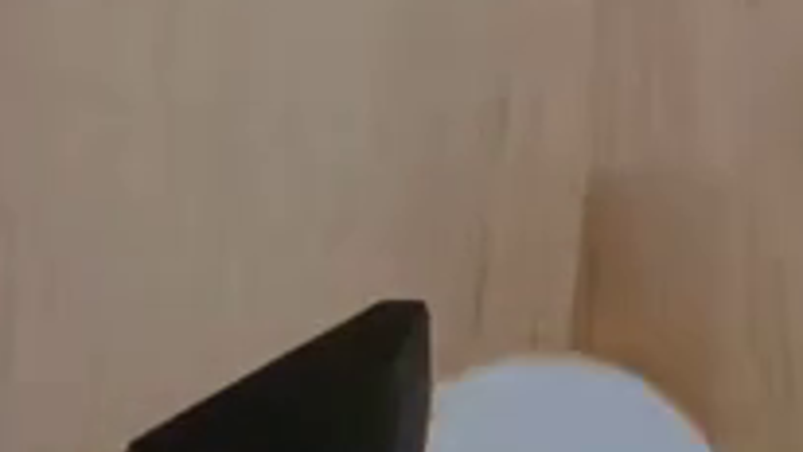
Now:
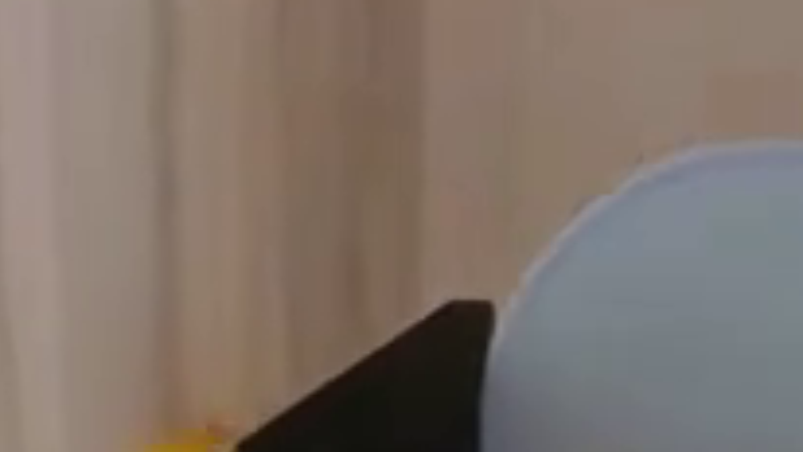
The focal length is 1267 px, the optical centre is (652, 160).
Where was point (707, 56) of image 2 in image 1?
[225, 325]
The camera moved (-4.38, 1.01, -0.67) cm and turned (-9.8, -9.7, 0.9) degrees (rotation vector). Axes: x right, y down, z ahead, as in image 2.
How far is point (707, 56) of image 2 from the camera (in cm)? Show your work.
Same point in image 1: (225, 325)
Lens distortion: small
With the camera's turn undone = (225, 325) rotated by (9.8, 9.7, -0.9) degrees = (457, 109)
Shift in x = 457 - 707 = -250 px
Pixels from centre = 457 - 652 = -195 px
Depth = (focal length × move right - pixels from centre × move ahead) / shift = (1267 × (-4.38) - (-195) × (-0.67)) / (-250) = (-5549.46 - 130.65) / (-250) = -5680.11 / (-250) = 22.7 cm
